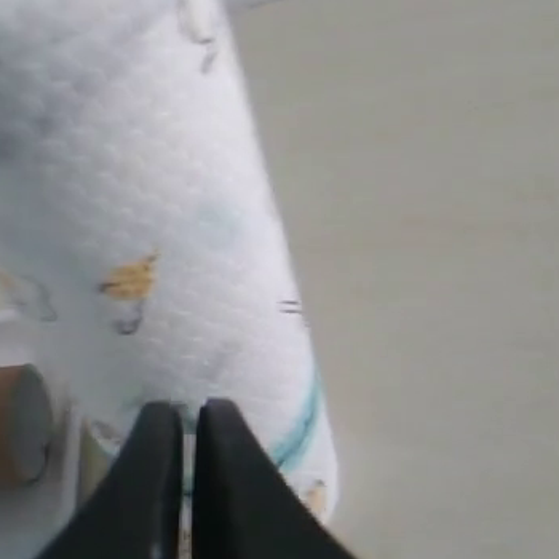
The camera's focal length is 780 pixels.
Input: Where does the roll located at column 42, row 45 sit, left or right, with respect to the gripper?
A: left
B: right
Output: A
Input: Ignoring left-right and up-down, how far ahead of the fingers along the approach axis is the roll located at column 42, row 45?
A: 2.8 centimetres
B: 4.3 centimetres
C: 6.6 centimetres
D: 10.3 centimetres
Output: B
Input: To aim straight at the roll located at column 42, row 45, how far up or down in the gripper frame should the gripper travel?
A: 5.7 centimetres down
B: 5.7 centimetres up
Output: B
